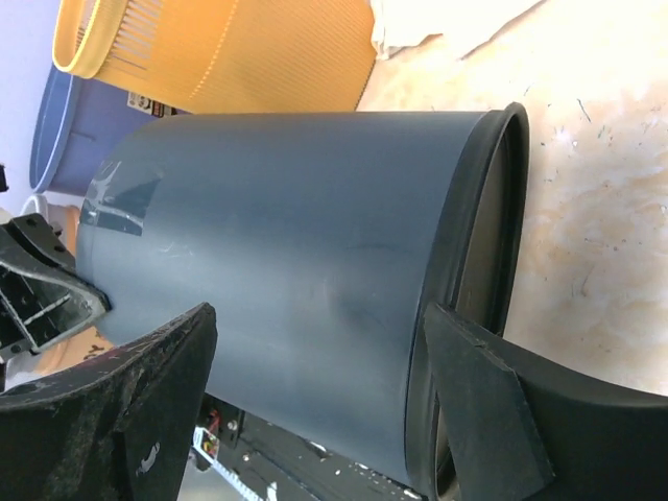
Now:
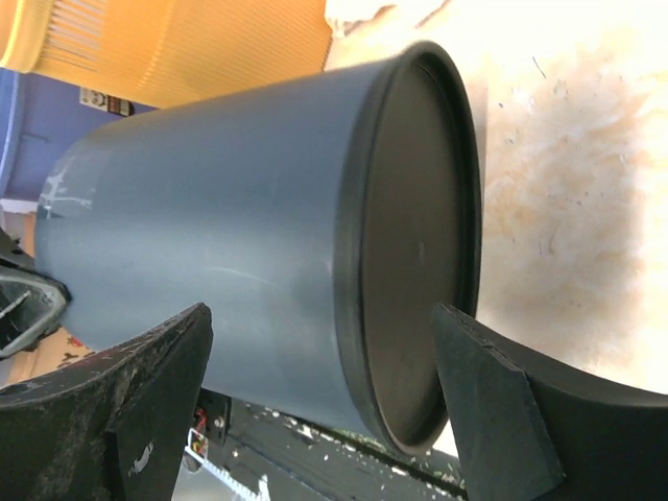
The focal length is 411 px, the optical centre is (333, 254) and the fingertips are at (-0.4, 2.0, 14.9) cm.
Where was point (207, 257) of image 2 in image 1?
[242, 273]
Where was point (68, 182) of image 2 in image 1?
[114, 189]
